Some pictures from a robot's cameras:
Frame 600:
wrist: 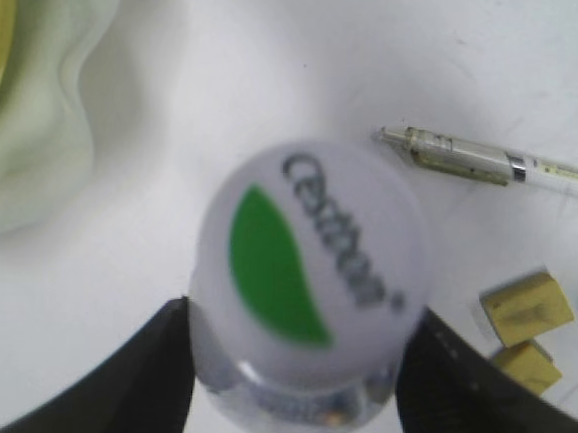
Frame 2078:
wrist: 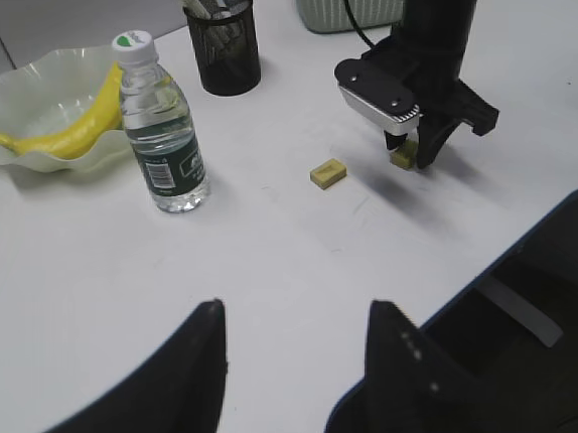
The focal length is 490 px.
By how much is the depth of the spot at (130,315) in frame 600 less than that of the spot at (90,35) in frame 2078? 0.429 metres
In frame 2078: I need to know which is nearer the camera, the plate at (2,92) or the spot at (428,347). The spot at (428,347)
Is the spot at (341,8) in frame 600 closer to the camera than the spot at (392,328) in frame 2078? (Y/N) N
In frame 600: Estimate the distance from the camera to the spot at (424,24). 0.206 metres
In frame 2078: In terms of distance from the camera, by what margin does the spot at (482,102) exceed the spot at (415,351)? 0.311 metres
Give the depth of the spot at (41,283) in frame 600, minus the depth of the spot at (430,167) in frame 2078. -0.263 metres
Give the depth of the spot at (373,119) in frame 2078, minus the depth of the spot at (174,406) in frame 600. 0.285 metres
